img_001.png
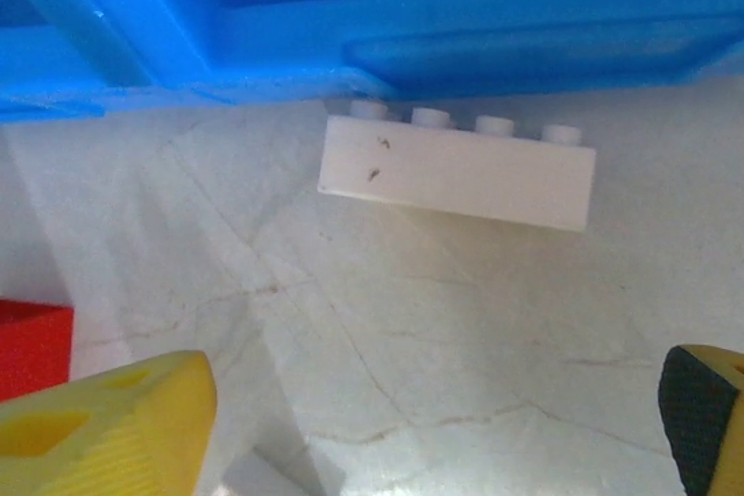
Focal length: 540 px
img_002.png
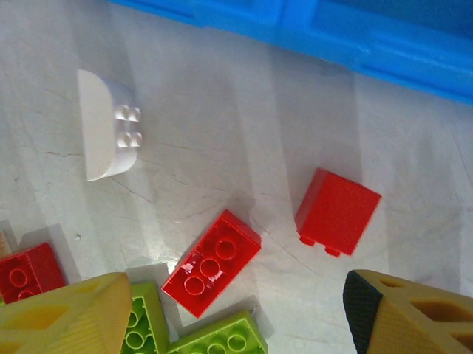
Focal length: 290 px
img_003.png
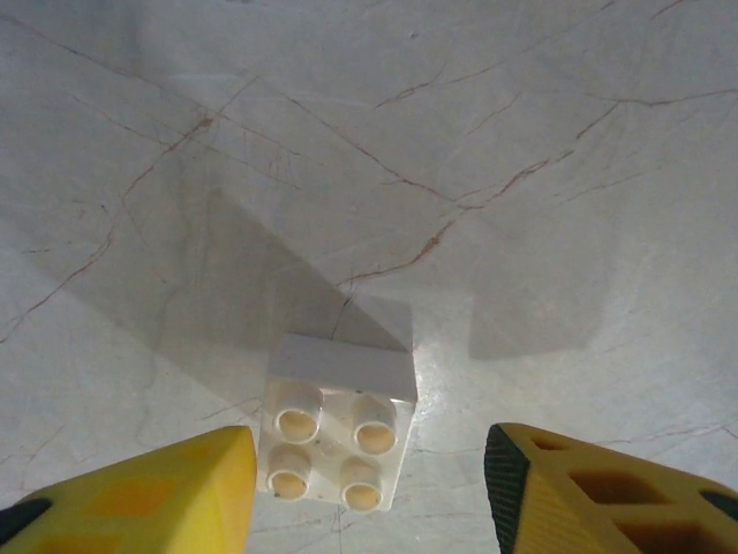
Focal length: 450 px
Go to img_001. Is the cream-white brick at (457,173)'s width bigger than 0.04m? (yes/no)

No

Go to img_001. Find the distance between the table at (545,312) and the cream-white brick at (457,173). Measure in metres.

Around 0.053m

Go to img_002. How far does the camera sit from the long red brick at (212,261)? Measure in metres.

Around 0.181m

